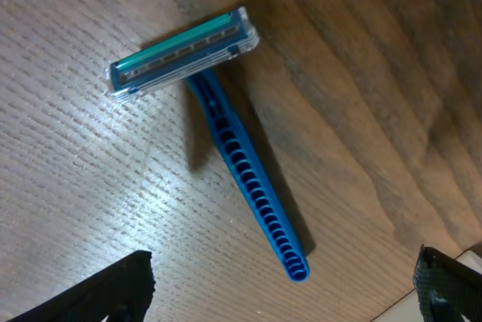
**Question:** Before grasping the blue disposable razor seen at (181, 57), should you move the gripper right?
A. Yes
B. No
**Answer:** B

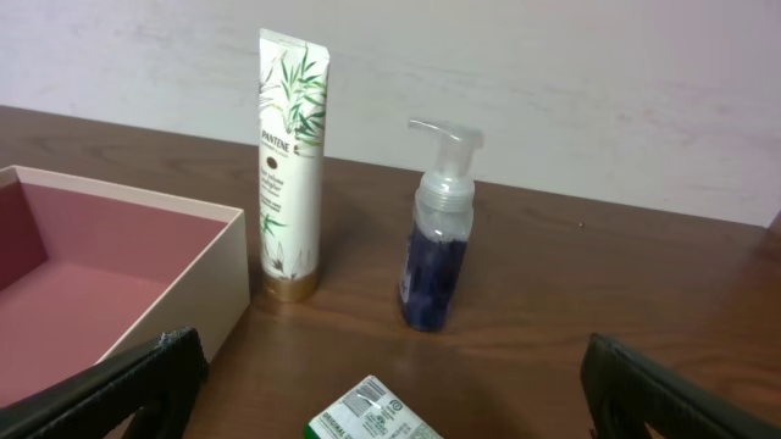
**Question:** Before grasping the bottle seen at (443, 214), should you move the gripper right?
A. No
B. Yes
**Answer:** B

